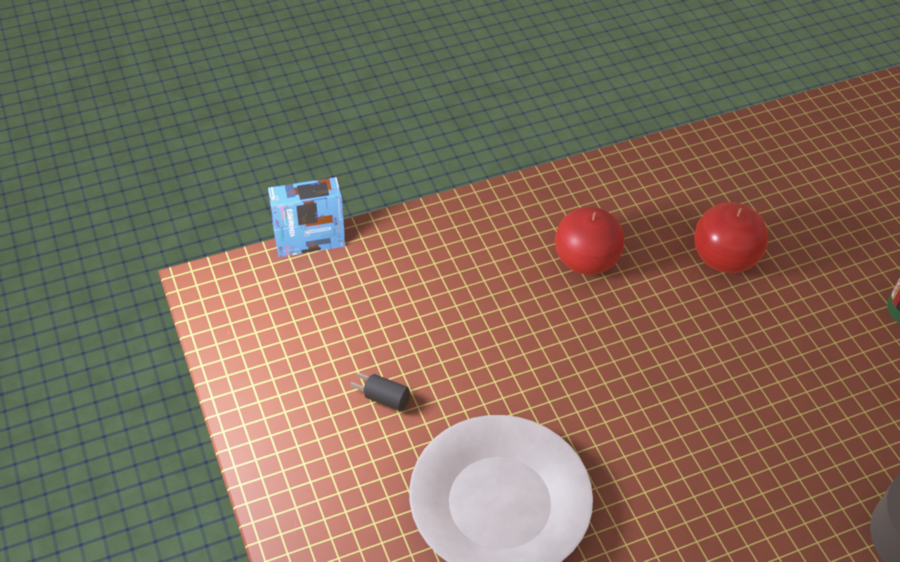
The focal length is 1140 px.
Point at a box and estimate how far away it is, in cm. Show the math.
Position in the image: (307, 216)
Opposite edges: (273, 222), (342, 211)
Span in the image = sqrt((342 - 273)^2 + (222 - 211)^2) = 70 px
Physical span: about 7.3 cm
Depth = focal length * physical span / span in the image = 1140 * 7.3 / 70 = 118.9 cm
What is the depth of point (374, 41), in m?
2.809
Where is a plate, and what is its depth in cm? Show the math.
Position in the image: (500, 492)
Opposite edges: (409, 488), (590, 488)
Span in the image = 590 - 409 = 181 px
Physical span: about 16.8 cm
Depth = focal length * physical span / span in the image = 1140 * 16.8 / 181 = 105.8 cm
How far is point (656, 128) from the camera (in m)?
2.643
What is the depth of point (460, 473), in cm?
108.2
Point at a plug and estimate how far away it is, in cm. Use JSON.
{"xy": [384, 391], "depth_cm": 111.4}
